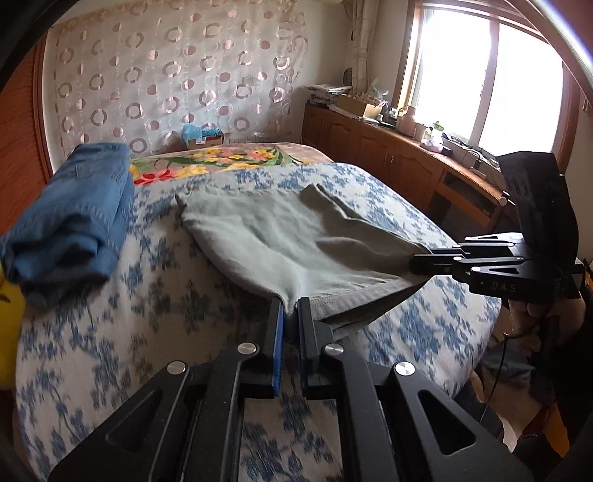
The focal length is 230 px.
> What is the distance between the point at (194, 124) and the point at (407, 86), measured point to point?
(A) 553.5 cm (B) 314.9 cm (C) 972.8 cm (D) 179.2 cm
D
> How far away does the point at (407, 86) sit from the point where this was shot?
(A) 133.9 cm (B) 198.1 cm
A
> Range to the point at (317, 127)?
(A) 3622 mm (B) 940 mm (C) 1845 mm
C
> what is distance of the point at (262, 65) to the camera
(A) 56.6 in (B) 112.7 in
A
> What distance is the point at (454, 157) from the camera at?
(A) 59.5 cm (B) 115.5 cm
B
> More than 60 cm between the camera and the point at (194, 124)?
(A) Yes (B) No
A
